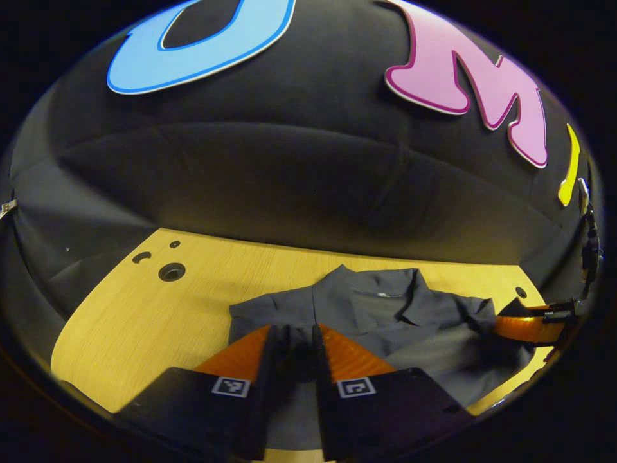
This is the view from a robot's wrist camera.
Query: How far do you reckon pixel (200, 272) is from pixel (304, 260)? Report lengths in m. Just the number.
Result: 0.183
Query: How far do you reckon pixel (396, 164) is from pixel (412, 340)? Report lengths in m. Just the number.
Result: 0.278
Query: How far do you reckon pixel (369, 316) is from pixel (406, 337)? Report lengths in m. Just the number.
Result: 0.071
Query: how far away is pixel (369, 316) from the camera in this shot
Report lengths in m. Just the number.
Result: 0.269
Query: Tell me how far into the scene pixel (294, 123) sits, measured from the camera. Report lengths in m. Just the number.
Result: 0.215
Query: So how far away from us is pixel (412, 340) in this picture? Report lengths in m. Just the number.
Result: 0.230
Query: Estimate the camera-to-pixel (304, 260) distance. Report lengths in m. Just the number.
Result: 0.364
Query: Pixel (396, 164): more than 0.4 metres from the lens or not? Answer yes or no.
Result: no
